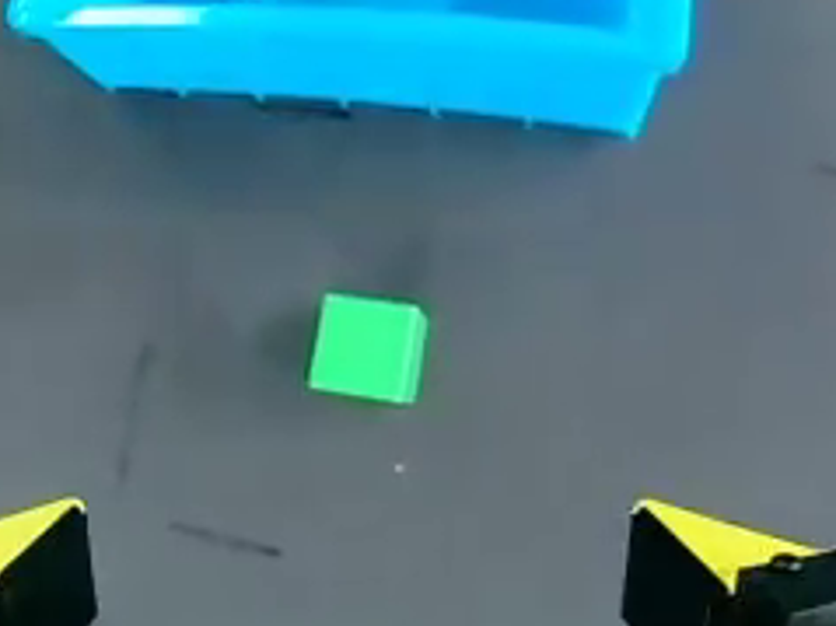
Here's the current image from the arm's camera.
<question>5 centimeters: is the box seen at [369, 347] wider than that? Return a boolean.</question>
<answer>false</answer>
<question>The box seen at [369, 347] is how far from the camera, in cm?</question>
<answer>22.6 centimeters</answer>
